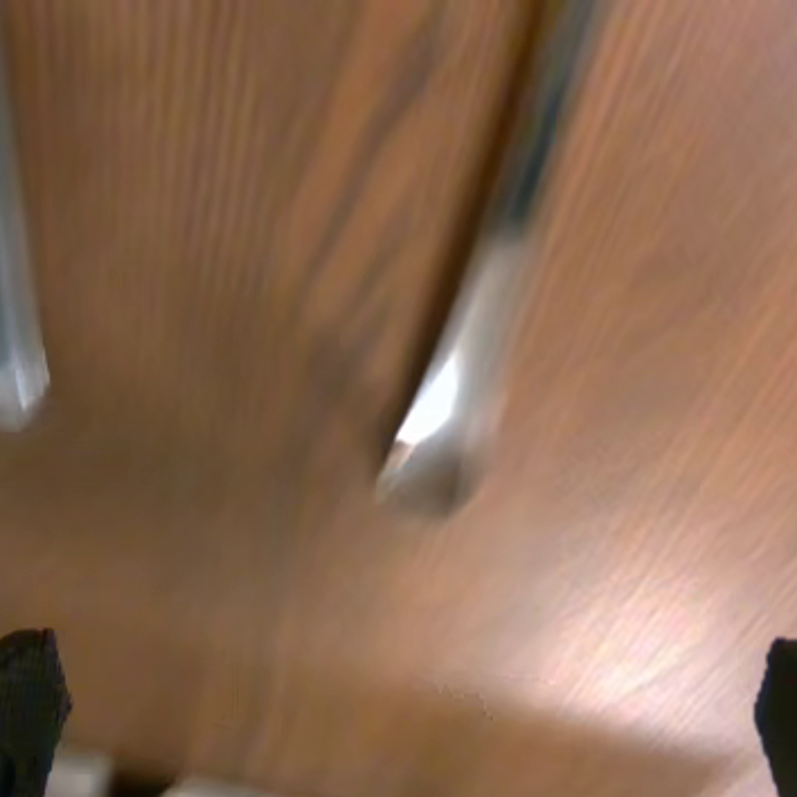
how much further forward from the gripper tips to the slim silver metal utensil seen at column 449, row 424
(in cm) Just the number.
6.8
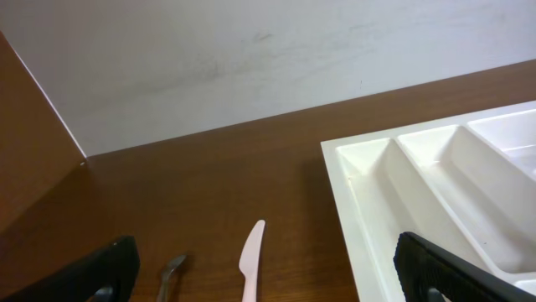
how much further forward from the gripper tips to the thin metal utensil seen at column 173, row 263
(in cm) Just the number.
15.0
